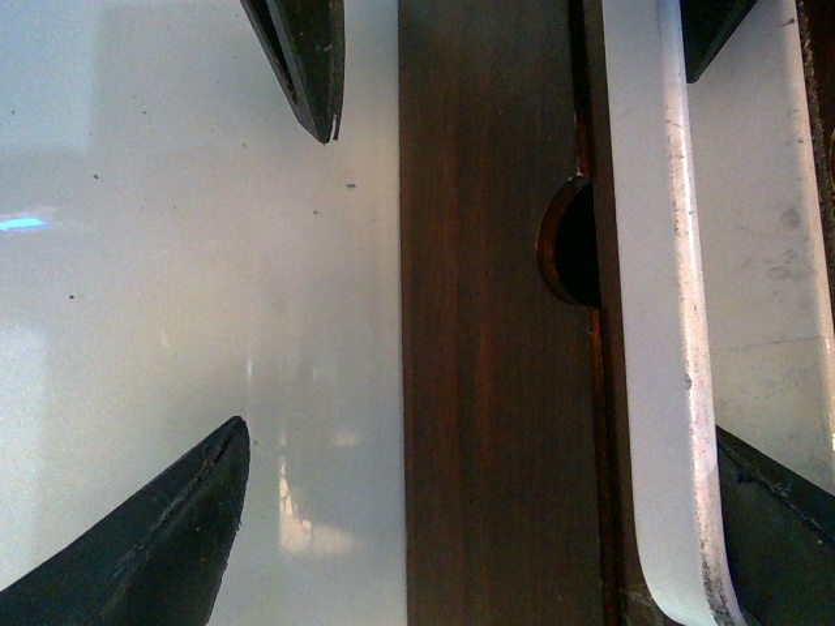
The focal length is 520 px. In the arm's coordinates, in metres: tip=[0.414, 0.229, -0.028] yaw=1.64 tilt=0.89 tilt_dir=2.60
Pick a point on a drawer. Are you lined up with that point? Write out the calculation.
Drawer: pixel (489, 393)
Going straight down, the gripper lands at: (241, 416)
Gap right in the picture ≈ 0.062 m
Gap up in the picture ≈ 0.011 m
Picture right, in the arm's axes = (cos(yaw), sin(yaw)) = (cos(1.64), sin(1.64)) = (-0.069, 0.998)
Picture up, in the arm's axes = (-sin(yaw), cos(yaw)) = (-0.998, -0.069)
Move = gap right × picture right + gap up × picture up = 0.062 × (-0.069, 0.998) + 0.011 × (-0.998, -0.069) = (-0.015, 0.061) m
Target = tip + move = (0.414, 0.229) + (-0.015, 0.061) = (0.399, 0.290) m
Length of the move = √((-0.015)² + 0.061²) = 0.063 m
Lined up (within 0.02 m)? 0.063 ≥ 0.02, so no
